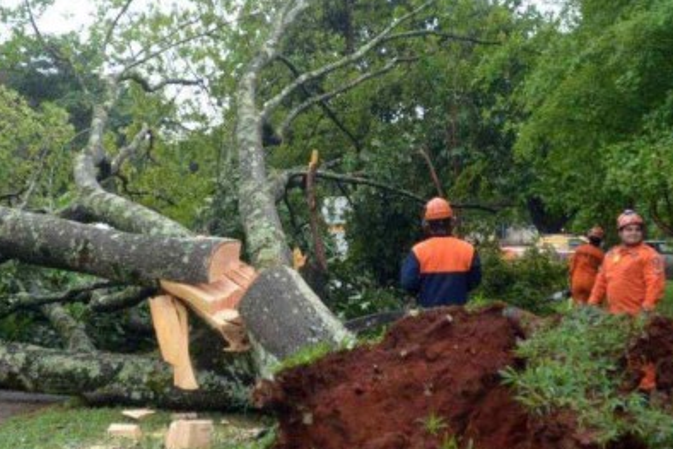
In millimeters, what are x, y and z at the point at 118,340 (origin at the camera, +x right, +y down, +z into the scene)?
(-2442, 1301, 10324)

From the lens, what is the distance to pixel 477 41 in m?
11.3

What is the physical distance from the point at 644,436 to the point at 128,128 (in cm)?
1072

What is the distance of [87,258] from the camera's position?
24.0 ft

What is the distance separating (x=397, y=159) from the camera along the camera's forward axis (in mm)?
11273

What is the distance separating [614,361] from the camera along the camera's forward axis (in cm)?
380

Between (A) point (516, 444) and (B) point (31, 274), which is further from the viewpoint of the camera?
(B) point (31, 274)

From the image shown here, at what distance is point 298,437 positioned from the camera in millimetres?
4331

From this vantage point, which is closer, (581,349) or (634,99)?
(581,349)

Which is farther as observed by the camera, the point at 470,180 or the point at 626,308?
the point at 470,180

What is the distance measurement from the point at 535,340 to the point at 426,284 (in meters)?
2.65

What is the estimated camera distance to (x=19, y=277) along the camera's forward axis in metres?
9.94

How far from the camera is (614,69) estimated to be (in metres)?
8.93

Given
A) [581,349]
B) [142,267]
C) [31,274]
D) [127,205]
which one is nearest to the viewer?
[581,349]

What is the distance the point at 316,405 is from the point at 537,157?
703 cm

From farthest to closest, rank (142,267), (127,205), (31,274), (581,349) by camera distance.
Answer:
(31,274) → (127,205) → (142,267) → (581,349)

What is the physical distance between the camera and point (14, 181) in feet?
40.3

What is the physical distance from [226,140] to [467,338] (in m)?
9.43

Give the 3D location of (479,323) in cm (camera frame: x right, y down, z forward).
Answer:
(67, 47, 440)

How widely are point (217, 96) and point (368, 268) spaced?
12.1ft

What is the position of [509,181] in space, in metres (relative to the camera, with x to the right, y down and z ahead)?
(2.16, -0.53, 11.69)

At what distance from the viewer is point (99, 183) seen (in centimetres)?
1010

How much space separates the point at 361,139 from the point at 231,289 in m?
6.55
